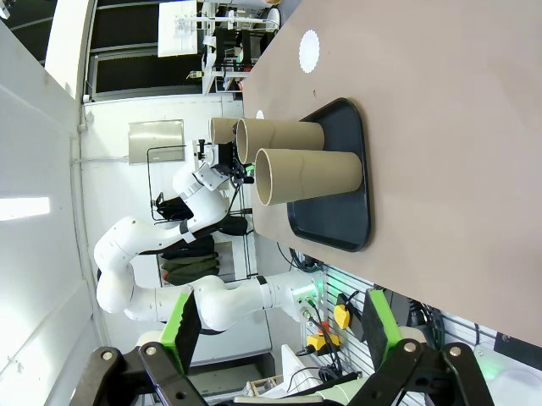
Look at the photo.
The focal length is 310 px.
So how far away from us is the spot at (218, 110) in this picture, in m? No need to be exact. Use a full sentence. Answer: The estimated depth of the spot at (218, 110) from the camera is 4.17 meters.
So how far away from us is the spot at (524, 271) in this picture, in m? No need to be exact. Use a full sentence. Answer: The estimated depth of the spot at (524, 271) from the camera is 0.22 meters.
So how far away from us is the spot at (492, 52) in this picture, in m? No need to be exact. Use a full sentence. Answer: The estimated depth of the spot at (492, 52) from the camera is 0.22 meters.
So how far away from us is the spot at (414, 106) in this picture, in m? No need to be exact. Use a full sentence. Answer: The estimated depth of the spot at (414, 106) from the camera is 0.35 meters.
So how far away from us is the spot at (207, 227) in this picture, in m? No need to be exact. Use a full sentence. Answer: The estimated depth of the spot at (207, 227) from the camera is 0.85 meters.
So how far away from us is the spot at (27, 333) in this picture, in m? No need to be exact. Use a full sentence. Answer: The estimated depth of the spot at (27, 333) from the camera is 1.77 meters.
